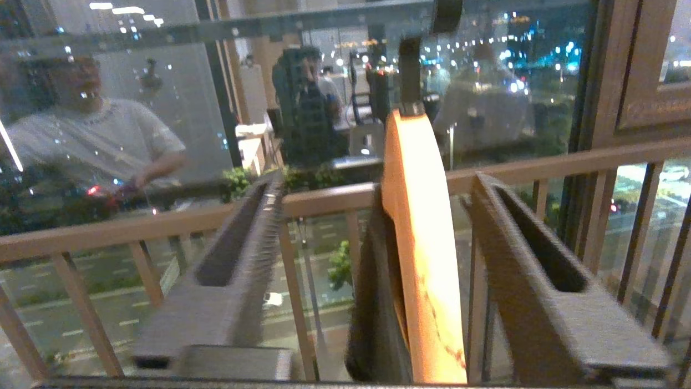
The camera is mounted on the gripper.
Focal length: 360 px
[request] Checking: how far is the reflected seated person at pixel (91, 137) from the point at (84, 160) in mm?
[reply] 45 mm
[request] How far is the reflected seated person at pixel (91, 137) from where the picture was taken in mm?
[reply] 617 mm
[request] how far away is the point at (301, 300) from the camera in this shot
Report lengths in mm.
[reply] 714 mm
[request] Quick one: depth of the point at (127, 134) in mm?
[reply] 624 mm
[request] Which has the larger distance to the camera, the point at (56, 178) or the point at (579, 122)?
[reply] the point at (579, 122)
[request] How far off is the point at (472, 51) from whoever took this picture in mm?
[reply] 663 mm
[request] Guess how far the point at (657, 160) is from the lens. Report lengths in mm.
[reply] 716 mm
